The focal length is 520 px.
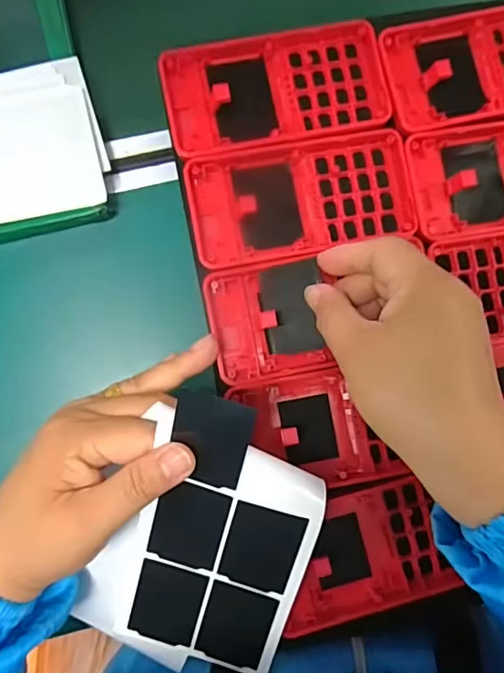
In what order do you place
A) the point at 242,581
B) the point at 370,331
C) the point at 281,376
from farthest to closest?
the point at 281,376 > the point at 242,581 > the point at 370,331

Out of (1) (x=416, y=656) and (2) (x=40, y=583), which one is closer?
(2) (x=40, y=583)

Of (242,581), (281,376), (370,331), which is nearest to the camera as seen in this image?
(370,331)

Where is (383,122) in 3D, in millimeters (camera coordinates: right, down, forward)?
(75, -122, 293)

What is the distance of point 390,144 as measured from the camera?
292mm

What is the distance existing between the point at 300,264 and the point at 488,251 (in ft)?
0.36

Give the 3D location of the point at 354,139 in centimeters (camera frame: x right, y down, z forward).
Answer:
(5.8, -11.3, 29.5)

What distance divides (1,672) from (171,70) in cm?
30.4

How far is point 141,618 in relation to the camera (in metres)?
0.27

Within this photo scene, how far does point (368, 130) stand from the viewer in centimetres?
29.5

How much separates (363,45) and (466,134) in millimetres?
79

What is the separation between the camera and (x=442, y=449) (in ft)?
0.67

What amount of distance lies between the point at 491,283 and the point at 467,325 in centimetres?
9.8

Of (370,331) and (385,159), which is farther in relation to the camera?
(385,159)

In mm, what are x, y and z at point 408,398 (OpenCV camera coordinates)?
(65, 26, 211)

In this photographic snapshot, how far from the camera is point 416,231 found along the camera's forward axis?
28.5 centimetres

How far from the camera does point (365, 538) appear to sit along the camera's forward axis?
0.28 metres

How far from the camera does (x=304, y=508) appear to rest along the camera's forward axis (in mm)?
237

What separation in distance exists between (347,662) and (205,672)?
78mm

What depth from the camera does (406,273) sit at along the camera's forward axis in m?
0.22

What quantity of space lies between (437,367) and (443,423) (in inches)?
0.89

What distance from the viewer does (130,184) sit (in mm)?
402

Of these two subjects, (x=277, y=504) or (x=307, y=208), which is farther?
(x=307, y=208)
